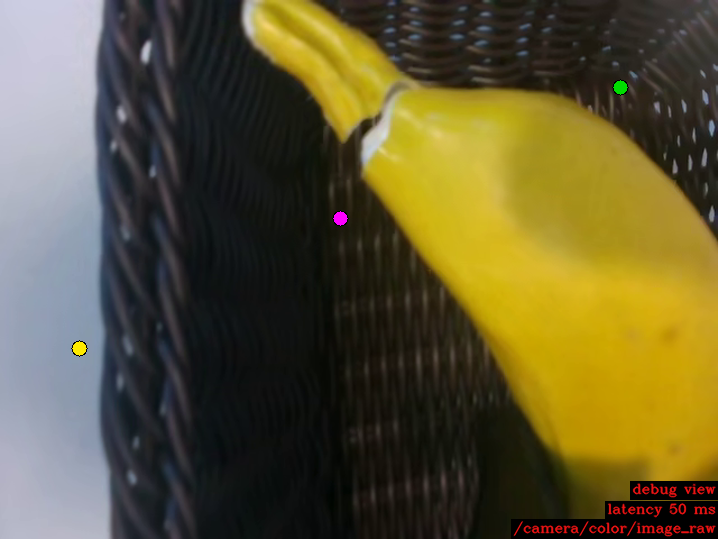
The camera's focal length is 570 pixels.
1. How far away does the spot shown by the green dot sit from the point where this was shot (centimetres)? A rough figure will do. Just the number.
21
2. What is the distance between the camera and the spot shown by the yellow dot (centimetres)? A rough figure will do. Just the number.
22
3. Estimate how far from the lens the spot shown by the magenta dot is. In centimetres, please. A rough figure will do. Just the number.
21
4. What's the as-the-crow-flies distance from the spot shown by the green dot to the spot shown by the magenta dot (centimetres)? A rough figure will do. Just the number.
11
